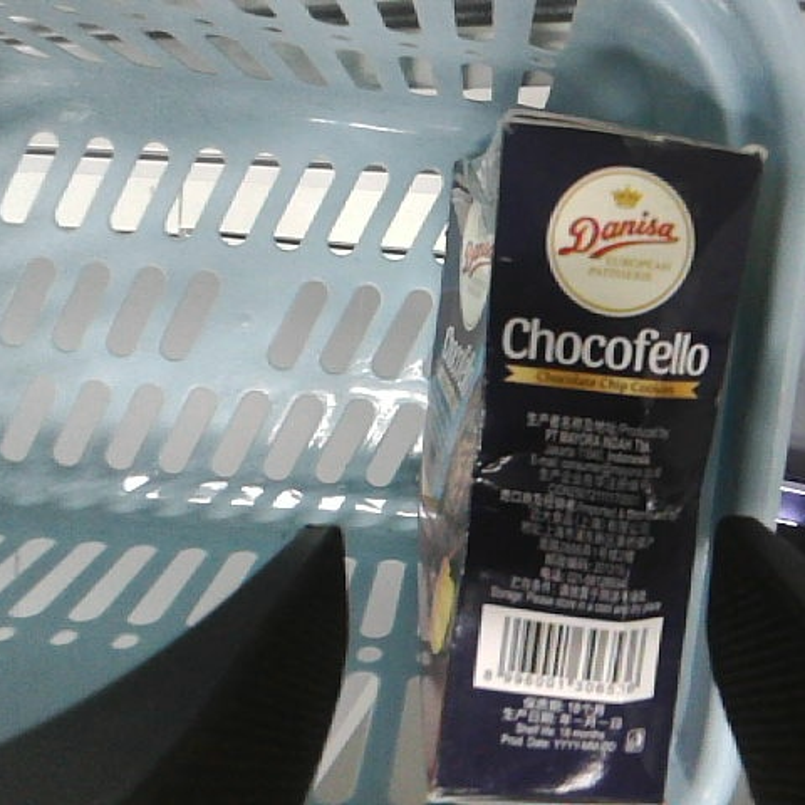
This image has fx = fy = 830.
Figure out whether the basket lies left or right of the hand.
(1) left (2) right

(1) left

How far in front of the end effector tip, along its axis, is the basket?
(1) 2.7 inches (2) 4.3 inches (3) 11.4 inches (4) 7.0 inches

(4) 7.0 inches

so is the carton left of the tool tip or what
(1) No (2) Yes

(1) No

Could you estimate how far the carton is from the camera?
(1) 2.7 inches (2) 9.0 inches (3) 1.5 inches (4) 5.0 inches

(4) 5.0 inches

